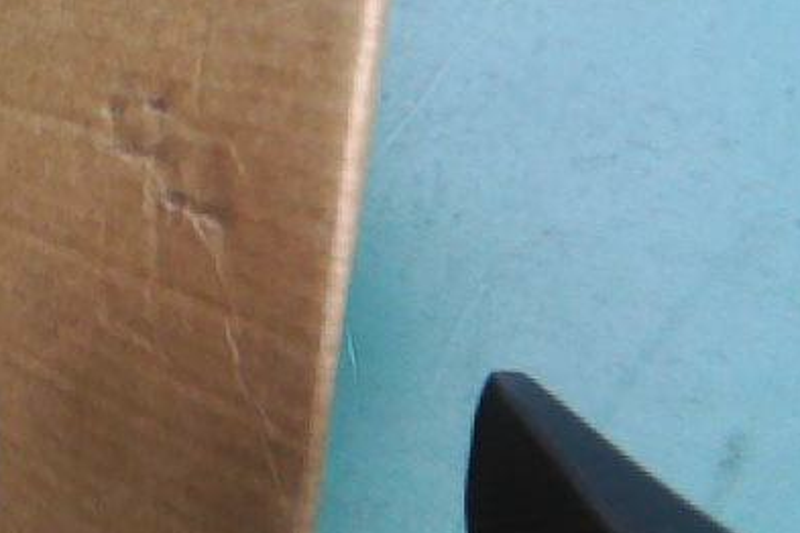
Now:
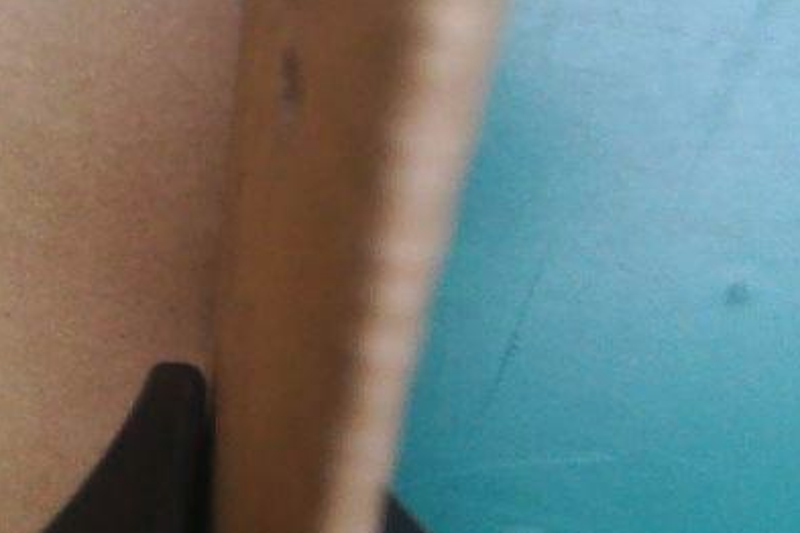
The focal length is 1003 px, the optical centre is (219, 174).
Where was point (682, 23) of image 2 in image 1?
[593, 349]
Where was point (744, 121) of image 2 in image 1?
[625, 422]
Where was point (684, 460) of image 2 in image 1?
out of view
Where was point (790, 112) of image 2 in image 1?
[654, 423]
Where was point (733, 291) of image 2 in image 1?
out of view
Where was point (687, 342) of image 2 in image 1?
out of view
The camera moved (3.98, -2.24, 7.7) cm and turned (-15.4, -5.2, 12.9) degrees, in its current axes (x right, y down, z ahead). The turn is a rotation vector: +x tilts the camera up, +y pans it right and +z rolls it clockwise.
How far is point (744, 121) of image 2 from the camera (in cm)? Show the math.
Match in image 1: (625, 422)
Lens distortion: small
With the camera's turn undone = (625, 422) rotated by (15.4, 5.2, -12.9) degrees = (743, 45)
Parallax in y = 45 − 121 = -76 px
Pixels from centre = 45 − 174 = -129 px
Depth = (focal length × move down − pixels from centre × move ahead) / parallax = (1003 × (-2.24) − (-129) × 7.7) / (-76) = (-2246.72 − (-993.3)) / (-76) = -1253.42 / (-76) = 16.5 cm
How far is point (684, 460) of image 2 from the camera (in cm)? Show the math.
Match in image 1: out of view, so can't triangulate
Depth ≈ 17.7 cm
